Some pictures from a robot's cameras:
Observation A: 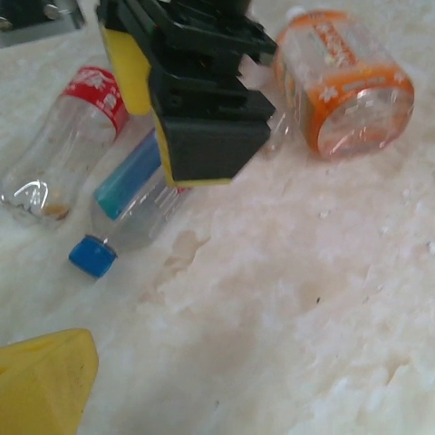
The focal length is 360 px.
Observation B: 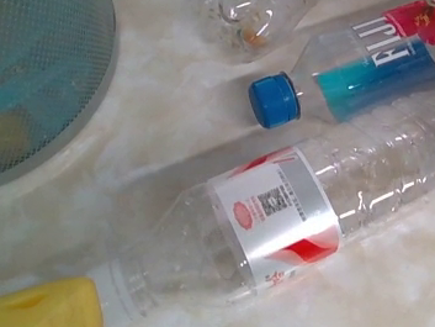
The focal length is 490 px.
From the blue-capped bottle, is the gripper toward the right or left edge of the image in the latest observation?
left
